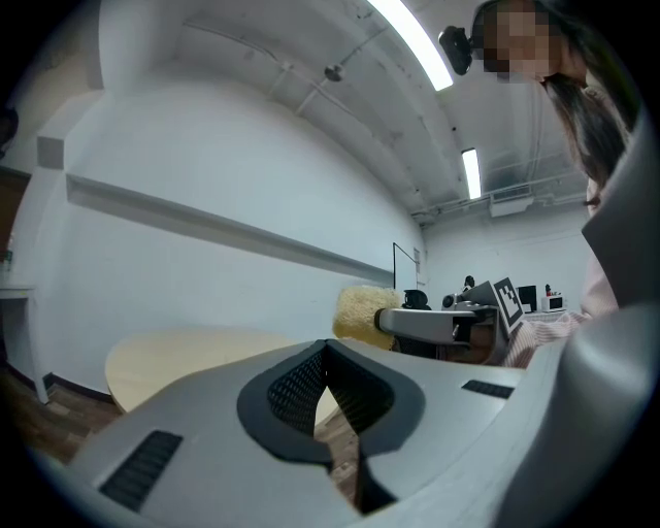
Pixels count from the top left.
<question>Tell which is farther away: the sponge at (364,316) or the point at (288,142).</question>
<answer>the point at (288,142)</answer>
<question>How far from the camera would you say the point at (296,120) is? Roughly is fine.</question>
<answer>about 1.3 meters</answer>
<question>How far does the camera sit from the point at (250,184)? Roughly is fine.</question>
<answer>about 0.9 meters</answer>
